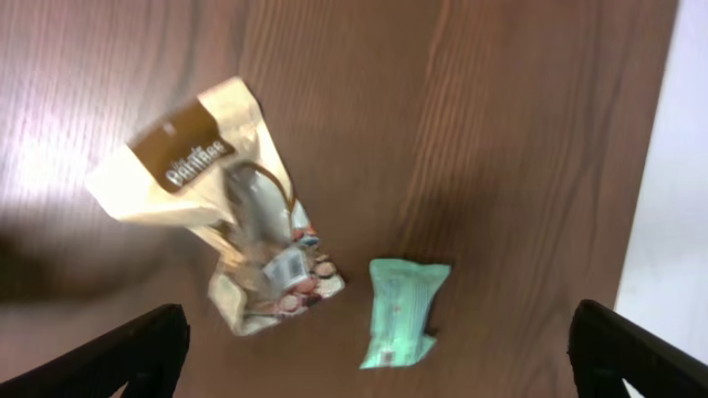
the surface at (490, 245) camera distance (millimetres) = 436
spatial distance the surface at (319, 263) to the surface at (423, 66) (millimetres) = 239
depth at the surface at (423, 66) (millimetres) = 389
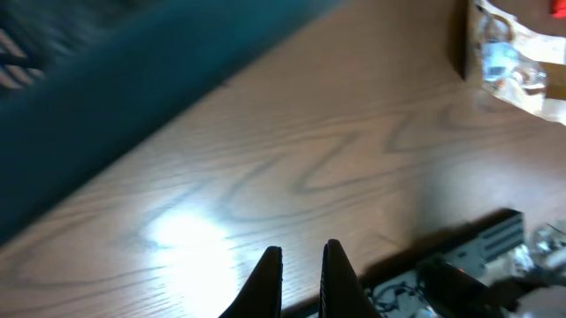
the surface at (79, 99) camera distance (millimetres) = 252
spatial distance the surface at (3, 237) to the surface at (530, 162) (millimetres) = 721
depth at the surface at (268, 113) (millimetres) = 332
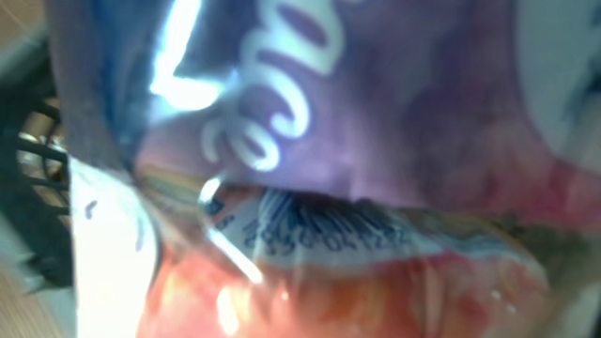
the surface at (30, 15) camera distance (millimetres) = 652
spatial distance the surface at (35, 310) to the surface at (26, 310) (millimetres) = 14
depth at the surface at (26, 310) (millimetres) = 451
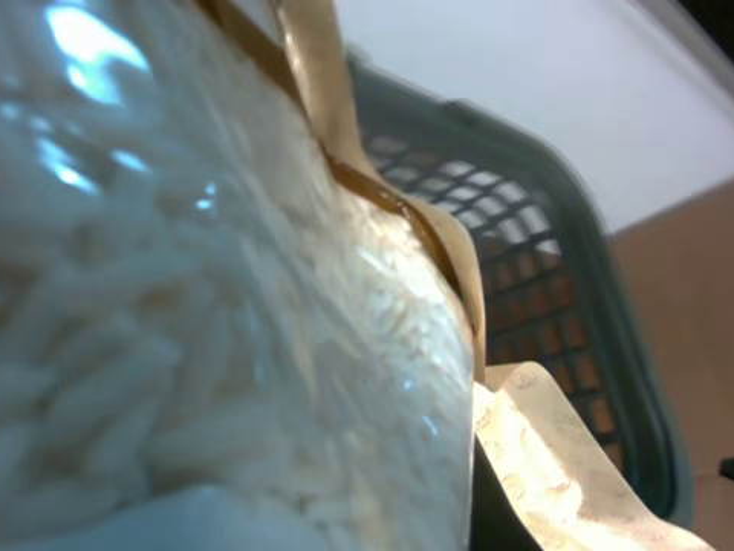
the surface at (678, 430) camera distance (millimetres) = 370
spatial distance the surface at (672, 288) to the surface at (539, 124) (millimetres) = 425
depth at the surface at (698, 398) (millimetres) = 760
